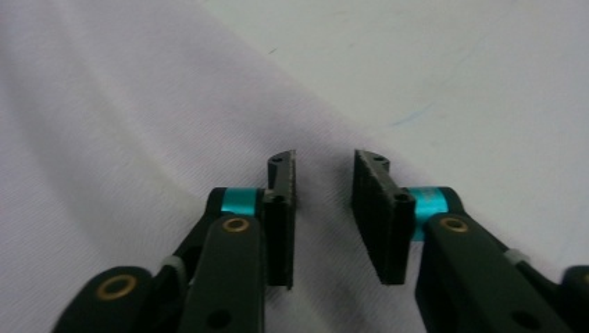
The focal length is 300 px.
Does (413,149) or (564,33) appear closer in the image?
(413,149)

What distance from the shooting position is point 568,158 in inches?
5.02

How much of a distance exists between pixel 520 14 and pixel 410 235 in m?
0.173

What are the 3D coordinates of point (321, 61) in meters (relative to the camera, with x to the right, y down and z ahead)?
(0.013, -0.051, 0.148)

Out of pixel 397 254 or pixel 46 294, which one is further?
pixel 46 294

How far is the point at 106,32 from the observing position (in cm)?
15.3

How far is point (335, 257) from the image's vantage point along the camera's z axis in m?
0.107

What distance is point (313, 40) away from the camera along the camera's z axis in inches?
6.07

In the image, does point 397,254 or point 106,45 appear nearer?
point 397,254

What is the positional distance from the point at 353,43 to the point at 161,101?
0.321ft

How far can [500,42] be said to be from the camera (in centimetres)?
15.8

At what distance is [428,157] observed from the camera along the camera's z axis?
126 mm

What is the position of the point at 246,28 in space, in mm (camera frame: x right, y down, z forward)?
(-25, -72, 157)

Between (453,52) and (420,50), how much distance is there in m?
0.017

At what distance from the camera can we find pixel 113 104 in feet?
0.438

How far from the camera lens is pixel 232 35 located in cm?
15.5

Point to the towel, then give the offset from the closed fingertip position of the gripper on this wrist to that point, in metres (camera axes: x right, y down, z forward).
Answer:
(104, 139), offset (-0.088, -0.018, 0.013)

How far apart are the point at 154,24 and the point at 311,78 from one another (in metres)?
0.089
